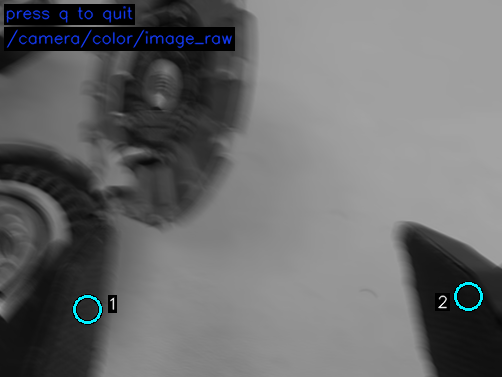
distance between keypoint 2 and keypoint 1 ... 0.062 meters
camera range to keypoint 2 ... 0.076 meters
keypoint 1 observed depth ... 0.077 meters
